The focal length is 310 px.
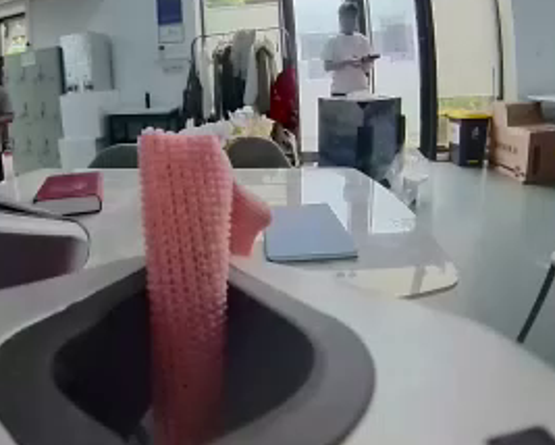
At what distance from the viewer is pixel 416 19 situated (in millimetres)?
3057

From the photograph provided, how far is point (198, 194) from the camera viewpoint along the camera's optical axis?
8.1 centimetres

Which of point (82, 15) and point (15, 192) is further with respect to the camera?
point (82, 15)

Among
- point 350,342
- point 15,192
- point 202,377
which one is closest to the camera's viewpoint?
point 350,342

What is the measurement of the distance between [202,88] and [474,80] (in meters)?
3.118

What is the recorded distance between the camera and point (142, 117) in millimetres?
3041

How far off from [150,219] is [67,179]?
86.9 centimetres

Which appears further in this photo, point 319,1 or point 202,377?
point 319,1

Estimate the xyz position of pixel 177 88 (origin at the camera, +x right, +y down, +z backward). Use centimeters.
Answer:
(-106.7, -142.8, -308.8)

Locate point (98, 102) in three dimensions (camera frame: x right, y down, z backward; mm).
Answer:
(-1882, -1174, -2791)

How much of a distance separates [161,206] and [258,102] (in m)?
3.041

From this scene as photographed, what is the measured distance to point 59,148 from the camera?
2.924 meters

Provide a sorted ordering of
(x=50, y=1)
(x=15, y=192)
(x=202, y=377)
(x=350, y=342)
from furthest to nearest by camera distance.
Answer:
(x=50, y=1) > (x=15, y=192) > (x=202, y=377) > (x=350, y=342)

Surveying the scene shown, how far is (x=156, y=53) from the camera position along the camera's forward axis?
9.571 feet

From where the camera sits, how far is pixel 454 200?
2.656 meters

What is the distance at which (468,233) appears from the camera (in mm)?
2169

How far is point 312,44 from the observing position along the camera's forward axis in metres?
3.187

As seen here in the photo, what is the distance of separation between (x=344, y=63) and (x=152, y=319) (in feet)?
10.312

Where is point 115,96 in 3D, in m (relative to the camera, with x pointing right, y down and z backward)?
(-1.831, -1.348, -3.040)

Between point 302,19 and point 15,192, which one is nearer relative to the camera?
point 15,192

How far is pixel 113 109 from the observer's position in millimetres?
3026

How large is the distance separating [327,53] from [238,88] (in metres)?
0.975

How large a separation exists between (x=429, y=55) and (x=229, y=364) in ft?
13.040
